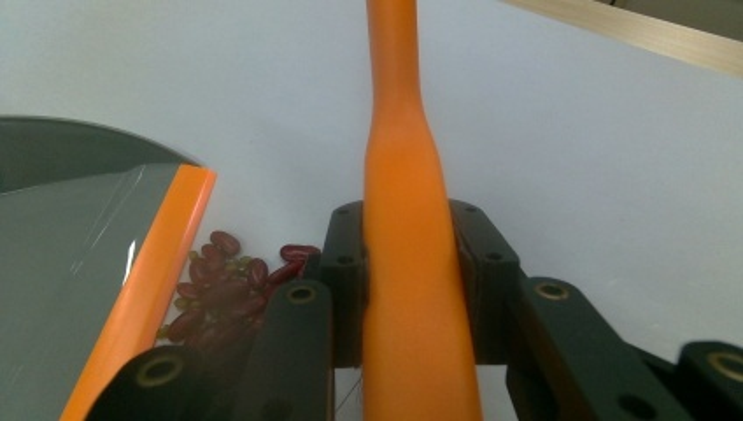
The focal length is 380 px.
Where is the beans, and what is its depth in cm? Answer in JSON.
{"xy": [223, 293], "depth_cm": 14.9}
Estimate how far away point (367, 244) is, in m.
0.092
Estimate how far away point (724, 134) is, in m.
0.213
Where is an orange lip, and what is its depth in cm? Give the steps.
Pixel: (144, 290)
Endpoints: (121, 288), (166, 309)
Apparent span = √((166 - 121)² + (309 - 288)²) = 50 px
True span ≈ 2.0 cm
Depth = focal length × true span / apparent span = 380 × 2.0 / 50 = 15.2 cm
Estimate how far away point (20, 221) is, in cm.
17.0
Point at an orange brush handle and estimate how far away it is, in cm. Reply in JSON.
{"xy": [407, 264], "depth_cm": 8.5}
